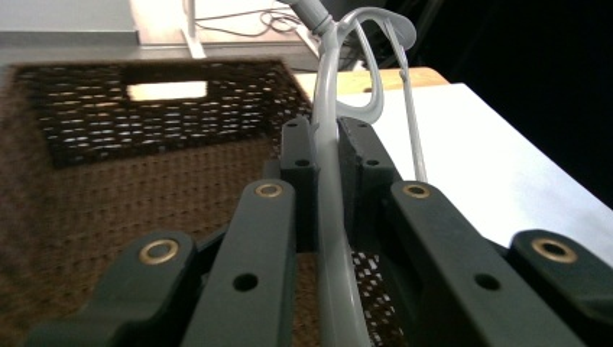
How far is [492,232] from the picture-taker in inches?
17.26

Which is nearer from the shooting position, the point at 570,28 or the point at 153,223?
the point at 153,223

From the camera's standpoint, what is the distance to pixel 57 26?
4.688ft

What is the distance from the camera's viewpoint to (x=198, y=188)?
36.2cm

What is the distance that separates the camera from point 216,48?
1742 millimetres

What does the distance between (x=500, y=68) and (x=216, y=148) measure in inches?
47.95

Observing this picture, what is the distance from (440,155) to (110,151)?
0.478 m

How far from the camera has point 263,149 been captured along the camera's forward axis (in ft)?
1.413

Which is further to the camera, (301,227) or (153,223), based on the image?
(153,223)

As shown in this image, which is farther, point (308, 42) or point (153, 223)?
point (308, 42)

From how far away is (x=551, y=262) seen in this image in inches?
2.34

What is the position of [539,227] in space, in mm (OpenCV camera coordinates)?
(353, 82, 470)

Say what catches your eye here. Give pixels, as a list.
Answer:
- grey hanger bar [331, 232]

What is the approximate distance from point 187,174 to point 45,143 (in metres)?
0.138

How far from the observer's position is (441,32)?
139.9 centimetres

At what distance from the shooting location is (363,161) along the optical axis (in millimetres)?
87

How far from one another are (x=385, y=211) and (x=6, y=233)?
10.78 inches

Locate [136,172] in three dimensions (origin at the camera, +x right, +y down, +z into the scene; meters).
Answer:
(-0.192, -0.001, 0.353)
